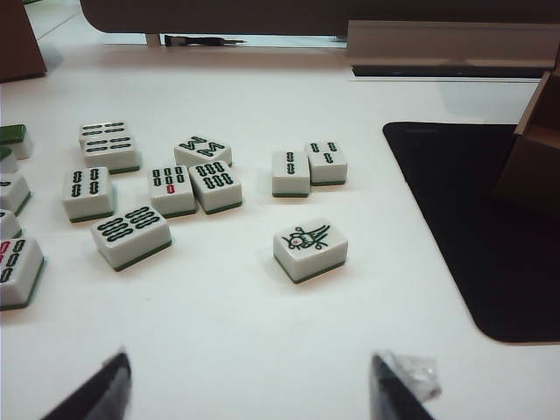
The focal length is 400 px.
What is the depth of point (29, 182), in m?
0.355
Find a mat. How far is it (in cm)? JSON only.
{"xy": [472, 227], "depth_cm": 31.9}
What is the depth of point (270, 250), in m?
0.295
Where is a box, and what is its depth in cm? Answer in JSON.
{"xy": [534, 149], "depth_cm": 31.0}
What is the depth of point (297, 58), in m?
0.650
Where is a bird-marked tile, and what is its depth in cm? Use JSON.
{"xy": [311, 249], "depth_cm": 26.6}
